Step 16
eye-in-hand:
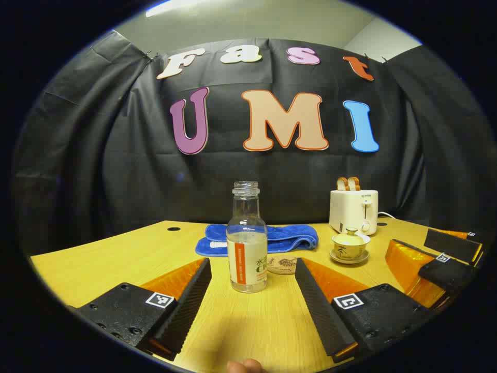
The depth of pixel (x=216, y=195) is 72.4 centimeters.
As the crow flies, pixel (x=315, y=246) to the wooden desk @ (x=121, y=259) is 53.4 centimeters.
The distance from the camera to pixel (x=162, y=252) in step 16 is 40.0 centimeters.
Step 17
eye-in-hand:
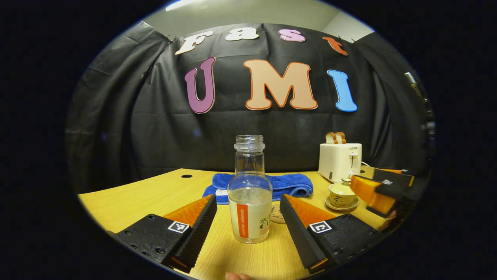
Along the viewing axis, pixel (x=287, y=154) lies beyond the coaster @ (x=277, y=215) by 34.9 centimeters.
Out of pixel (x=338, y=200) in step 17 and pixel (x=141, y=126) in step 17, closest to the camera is pixel (x=338, y=200) in step 17.
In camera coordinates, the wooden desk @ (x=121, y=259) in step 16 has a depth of 30.5 centimeters.
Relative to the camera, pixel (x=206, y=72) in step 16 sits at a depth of 68.2 centimeters.
